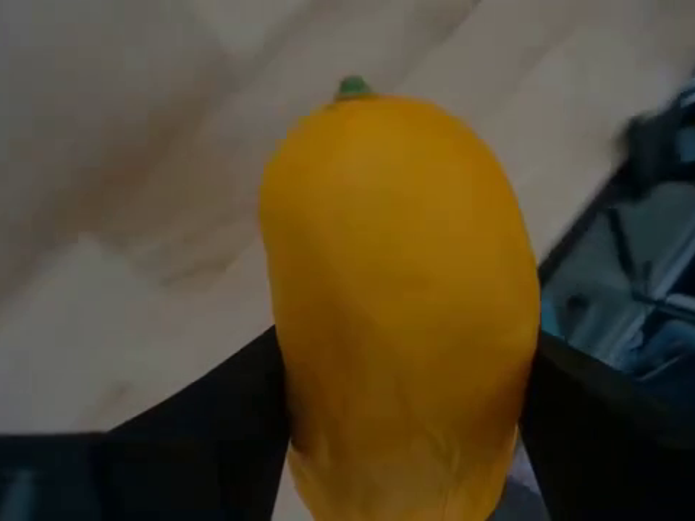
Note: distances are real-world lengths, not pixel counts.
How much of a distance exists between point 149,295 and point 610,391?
15.7 centimetres

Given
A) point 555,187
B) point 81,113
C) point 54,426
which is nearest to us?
point 81,113

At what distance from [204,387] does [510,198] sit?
6.2cm

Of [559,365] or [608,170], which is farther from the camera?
[608,170]

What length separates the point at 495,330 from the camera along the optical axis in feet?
0.257

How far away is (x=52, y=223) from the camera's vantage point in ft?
0.508

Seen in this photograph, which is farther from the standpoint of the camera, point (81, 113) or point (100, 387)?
point (100, 387)

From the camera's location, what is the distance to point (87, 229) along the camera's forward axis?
0.160 metres

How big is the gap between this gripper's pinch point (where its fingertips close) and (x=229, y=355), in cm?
11.3

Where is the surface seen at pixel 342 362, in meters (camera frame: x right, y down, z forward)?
(-0.001, 0.017, 0.076)

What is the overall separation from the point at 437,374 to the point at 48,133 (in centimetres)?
14.2

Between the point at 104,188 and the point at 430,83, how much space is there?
0.472ft

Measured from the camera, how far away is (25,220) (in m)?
0.151

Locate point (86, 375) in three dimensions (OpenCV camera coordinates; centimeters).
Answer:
(-9.6, 4.2, 17.3)

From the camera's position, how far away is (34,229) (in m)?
0.153

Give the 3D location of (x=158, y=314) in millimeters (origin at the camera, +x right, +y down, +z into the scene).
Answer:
(-72, 21, 181)

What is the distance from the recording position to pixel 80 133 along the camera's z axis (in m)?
0.152

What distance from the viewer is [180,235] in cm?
17.7

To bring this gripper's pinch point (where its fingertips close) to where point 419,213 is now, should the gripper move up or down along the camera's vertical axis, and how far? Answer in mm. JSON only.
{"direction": "up", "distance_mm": 27}

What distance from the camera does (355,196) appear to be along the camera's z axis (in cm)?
7.2

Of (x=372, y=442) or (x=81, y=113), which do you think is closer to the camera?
(x=372, y=442)

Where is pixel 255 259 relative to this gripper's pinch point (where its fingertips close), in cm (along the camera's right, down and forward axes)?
(-5.1, -2.0, 8.6)

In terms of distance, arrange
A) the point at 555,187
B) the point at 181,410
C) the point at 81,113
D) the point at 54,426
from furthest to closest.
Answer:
the point at 555,187 → the point at 54,426 → the point at 81,113 → the point at 181,410

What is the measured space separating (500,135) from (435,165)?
0.623ft

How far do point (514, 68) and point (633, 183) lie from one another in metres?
0.144

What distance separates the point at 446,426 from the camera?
7.8cm

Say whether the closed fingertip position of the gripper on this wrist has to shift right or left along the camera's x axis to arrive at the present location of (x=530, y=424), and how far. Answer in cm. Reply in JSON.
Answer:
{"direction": "right", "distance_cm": 2.2}
